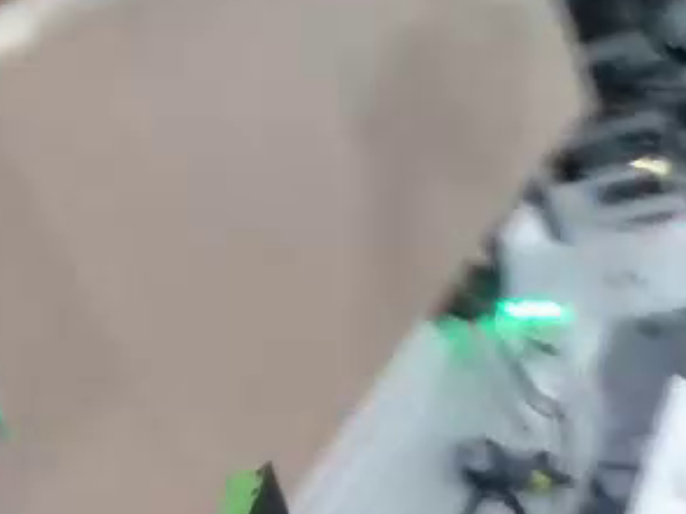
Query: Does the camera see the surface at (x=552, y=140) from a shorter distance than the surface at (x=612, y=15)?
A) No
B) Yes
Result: B) Yes
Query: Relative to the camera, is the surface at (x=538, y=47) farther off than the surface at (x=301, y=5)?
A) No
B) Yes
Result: B) Yes
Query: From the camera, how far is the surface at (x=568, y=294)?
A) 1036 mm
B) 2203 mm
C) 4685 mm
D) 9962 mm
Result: A) 1036 mm
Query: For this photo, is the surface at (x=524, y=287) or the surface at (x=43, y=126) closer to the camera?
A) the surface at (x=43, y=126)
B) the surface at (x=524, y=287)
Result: A) the surface at (x=43, y=126)
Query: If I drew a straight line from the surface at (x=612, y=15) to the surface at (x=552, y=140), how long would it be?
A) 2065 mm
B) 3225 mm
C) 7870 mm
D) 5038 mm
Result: A) 2065 mm
